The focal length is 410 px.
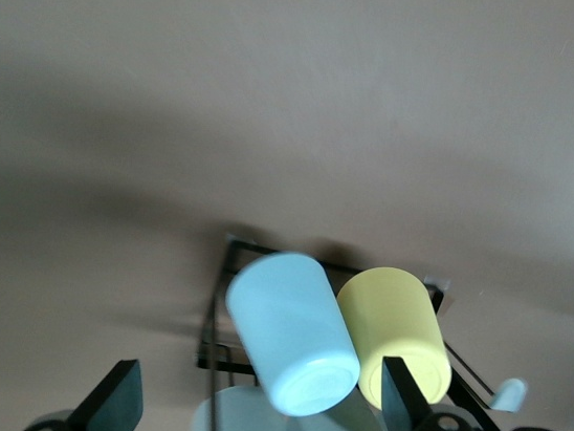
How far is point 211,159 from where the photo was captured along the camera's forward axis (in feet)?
1.153

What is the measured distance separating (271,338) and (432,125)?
0.248 m

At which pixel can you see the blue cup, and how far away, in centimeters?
(291, 339), 25.1 centimeters

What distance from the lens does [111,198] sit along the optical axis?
0.346 m

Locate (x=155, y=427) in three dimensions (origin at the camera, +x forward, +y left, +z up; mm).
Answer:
(425, 138, -222)

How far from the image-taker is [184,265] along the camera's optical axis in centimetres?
37.7

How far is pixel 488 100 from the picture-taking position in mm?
379

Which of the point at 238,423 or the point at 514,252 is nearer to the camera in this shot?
the point at 238,423

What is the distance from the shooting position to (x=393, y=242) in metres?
0.408

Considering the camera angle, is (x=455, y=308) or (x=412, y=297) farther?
(x=455, y=308)

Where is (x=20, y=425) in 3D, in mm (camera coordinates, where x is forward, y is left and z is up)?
(396, 260, -204)

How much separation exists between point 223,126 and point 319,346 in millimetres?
198

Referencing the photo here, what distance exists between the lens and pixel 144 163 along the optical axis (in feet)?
1.122

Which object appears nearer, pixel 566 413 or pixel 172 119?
pixel 172 119

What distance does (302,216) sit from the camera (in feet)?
1.254

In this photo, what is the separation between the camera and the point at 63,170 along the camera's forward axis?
332 mm

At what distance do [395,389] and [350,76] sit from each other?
11.15 inches

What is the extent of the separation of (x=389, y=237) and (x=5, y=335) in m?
0.369
